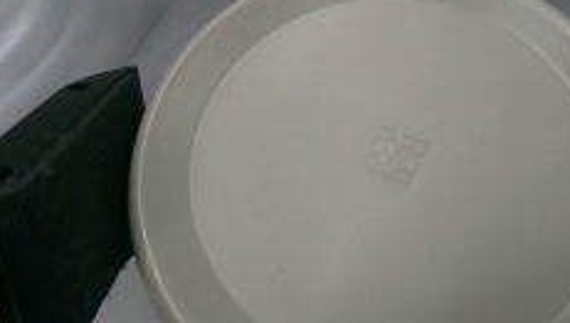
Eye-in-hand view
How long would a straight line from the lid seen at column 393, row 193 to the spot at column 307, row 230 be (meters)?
0.014 m
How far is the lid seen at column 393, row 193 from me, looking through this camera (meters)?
0.078 m
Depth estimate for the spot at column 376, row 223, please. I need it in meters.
0.077 m
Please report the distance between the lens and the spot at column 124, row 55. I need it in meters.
0.176 m
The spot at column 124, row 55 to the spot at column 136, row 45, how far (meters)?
0.005 m
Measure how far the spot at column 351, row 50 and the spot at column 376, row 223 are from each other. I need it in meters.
0.029 m
